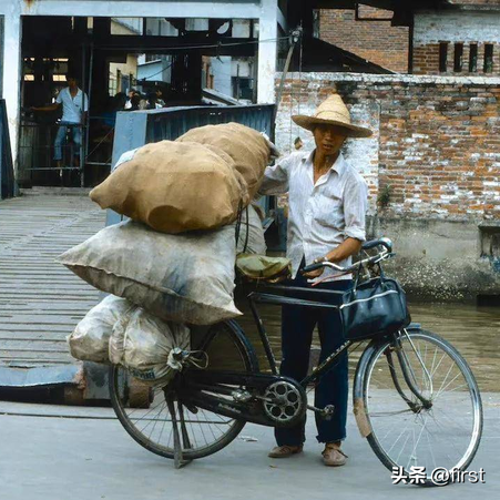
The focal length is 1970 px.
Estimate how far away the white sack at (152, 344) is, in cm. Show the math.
Opposite edges: (125, 329), (189, 350)
True size ≈ 28.5 cm
Size in pixels = sqrt((189 - 125)^2 + (350 - 329)^2) = 67 px
Depth = focal length * true size / size in pixels = 1970 * 28.5 / 67 = 838.0 cm
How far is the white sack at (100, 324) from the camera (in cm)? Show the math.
Opposite edges: (112, 294), (80, 360)
True size ≈ 31.9 cm
Size in pixels = sqrt((112 - 80)^2 + (360 - 294)^2) = 73 px
Depth = focal length * true size / size in pixels = 1970 * 31.9 / 73 = 860.9 cm
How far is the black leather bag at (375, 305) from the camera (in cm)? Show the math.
Opposite edges: (340, 316), (406, 300)
True size ≈ 28.5 cm
Size in pixels = sqrt((406 - 340)^2 + (316 - 300)^2) = 68 px
Depth = focal length * true size / size in pixels = 1970 * 28.5 / 68 = 825.7 cm
